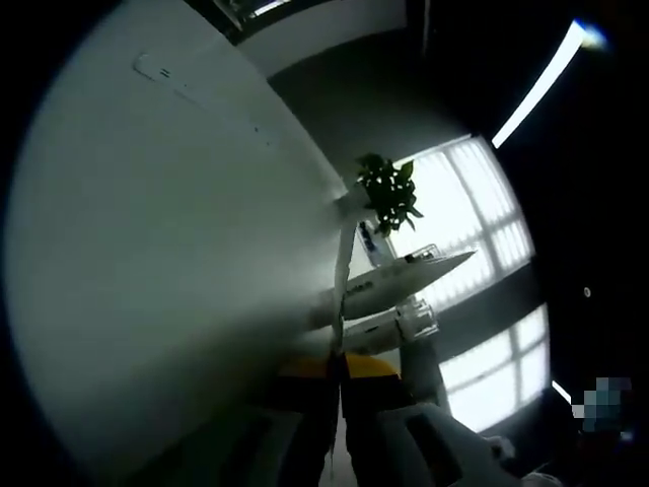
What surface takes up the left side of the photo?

It is a plain, smooth white tabletop.

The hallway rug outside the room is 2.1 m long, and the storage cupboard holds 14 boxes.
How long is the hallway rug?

The hallway rug is 2.1 m long.

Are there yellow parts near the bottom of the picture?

Yes, there are.

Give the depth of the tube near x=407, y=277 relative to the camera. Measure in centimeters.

The tube near x=407, y=277 is at a depth of 19.6 cm.

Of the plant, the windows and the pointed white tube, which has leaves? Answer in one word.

Plant

